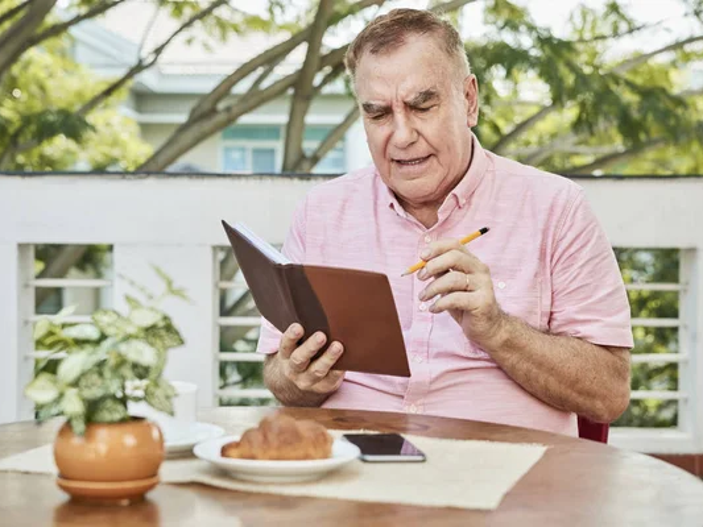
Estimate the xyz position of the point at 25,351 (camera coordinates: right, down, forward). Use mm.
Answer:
(-1061, 286, 3822)

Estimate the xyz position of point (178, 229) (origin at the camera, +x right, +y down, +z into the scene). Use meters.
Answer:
(-0.55, -0.11, 3.77)

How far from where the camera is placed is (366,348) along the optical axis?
6.24ft

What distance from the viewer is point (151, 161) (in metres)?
5.43

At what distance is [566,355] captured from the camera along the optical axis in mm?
2077

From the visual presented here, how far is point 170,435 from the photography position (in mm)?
1596

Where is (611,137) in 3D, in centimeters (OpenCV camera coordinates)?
(178, -86, 808)

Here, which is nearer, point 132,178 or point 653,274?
point 132,178

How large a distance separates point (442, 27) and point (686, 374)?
6.67 feet

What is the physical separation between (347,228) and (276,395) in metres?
0.38

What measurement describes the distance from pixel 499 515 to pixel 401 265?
1.05 meters

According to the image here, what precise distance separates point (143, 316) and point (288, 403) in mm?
989

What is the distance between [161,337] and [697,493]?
66 centimetres

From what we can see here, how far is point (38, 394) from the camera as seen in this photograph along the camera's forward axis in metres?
1.24

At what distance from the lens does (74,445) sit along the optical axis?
4.23 feet

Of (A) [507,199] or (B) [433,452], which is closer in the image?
(B) [433,452]

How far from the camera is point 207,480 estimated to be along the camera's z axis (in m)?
1.43

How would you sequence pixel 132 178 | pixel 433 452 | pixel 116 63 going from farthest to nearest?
pixel 116 63 → pixel 132 178 → pixel 433 452

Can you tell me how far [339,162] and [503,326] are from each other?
15.3 meters

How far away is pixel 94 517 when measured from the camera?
1.28 metres

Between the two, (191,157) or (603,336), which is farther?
(191,157)

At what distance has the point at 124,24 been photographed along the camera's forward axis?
779 inches

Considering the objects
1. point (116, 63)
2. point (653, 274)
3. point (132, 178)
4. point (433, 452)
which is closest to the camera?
point (433, 452)
